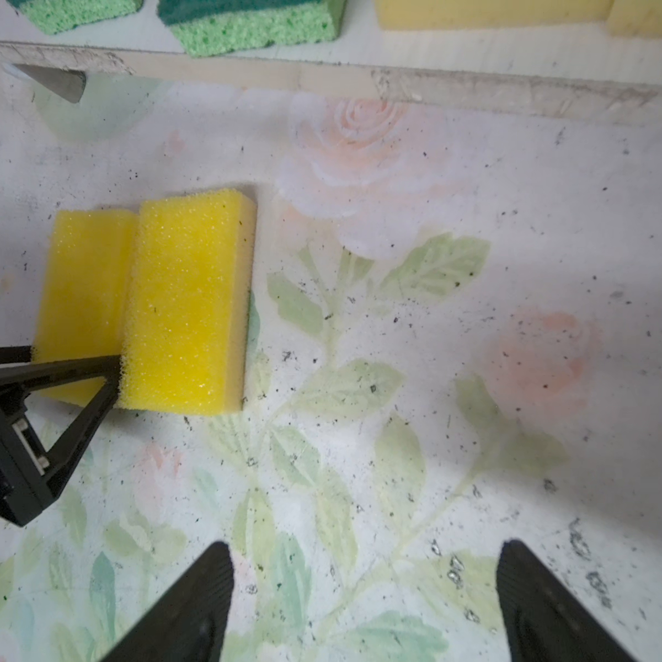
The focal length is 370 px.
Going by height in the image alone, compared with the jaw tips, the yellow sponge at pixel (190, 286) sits higher.
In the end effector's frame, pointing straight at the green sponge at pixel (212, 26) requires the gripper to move up.
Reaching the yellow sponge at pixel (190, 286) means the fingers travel 9.4 centimeters left, 2.5 centimeters up and 13.5 centimeters forward.
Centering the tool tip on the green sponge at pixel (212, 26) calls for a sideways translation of 5.4 centimeters left.
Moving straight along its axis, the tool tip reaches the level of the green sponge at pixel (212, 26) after 11.2 centimeters.
